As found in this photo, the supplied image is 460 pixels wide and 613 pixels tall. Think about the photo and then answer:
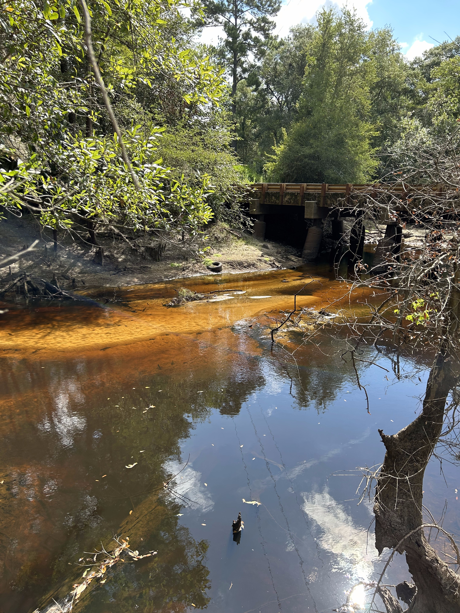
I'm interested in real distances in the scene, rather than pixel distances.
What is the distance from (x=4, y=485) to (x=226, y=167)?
17969 mm

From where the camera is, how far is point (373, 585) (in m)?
3.87

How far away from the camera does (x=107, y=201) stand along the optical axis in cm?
568

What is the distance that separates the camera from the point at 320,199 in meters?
20.4

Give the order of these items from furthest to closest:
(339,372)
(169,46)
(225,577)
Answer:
(339,372)
(169,46)
(225,577)

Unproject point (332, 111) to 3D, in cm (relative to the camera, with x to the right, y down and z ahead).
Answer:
(761, -1446, 2827)

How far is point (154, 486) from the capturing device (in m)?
5.13

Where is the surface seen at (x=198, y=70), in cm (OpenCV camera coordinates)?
(-41, -306, 496)

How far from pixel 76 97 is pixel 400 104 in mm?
38729

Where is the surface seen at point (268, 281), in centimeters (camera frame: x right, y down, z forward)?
(185, -120, 1816)

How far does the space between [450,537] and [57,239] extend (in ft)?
57.5

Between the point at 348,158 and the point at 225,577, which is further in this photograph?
the point at 348,158

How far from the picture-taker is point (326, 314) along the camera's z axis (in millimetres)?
12133

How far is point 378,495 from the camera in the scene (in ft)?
13.4

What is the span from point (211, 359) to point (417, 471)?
19.5ft

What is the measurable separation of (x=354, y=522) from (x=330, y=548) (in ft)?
1.71

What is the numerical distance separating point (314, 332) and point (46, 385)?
557 cm

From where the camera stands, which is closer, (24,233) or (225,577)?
(225,577)

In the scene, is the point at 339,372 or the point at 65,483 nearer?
the point at 65,483

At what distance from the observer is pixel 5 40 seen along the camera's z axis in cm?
480

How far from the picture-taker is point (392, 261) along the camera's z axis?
11.6 feet

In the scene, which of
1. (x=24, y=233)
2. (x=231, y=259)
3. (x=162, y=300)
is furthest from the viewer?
(x=231, y=259)

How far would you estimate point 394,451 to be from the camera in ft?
12.9
